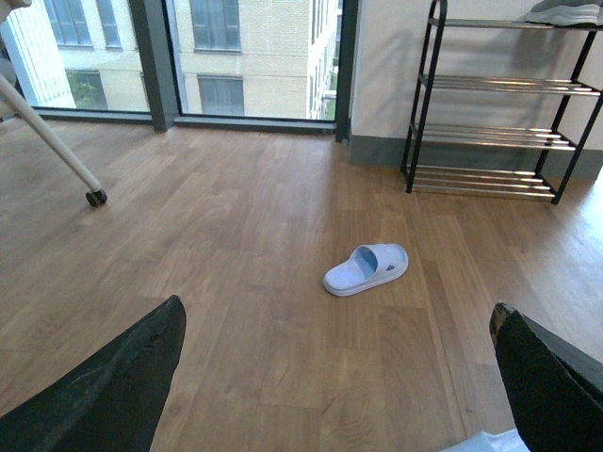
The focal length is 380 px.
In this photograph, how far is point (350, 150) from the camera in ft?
4.81

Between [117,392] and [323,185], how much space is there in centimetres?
127.6

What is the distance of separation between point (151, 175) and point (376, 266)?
3.186 feet

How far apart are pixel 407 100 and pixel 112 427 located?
1389mm

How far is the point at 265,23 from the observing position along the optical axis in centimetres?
165.8

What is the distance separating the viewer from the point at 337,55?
5.471 feet

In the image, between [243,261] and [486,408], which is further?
[243,261]

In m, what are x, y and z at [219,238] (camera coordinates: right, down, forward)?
(-0.226, 0.020, 1.041)

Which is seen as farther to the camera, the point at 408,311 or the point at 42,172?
the point at 42,172

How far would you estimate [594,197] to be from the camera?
4.072 ft

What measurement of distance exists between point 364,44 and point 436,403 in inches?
43.17

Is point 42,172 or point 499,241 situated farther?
point 42,172

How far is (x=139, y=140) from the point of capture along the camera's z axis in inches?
68.85

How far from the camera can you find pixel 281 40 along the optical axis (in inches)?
66.29

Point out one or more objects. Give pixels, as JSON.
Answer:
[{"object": "grey shoe", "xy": [566, 10]}]

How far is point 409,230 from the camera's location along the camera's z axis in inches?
42.33

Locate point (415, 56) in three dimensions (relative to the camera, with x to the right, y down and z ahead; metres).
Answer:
(0.380, -0.579, 1.233)

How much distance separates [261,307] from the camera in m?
0.81
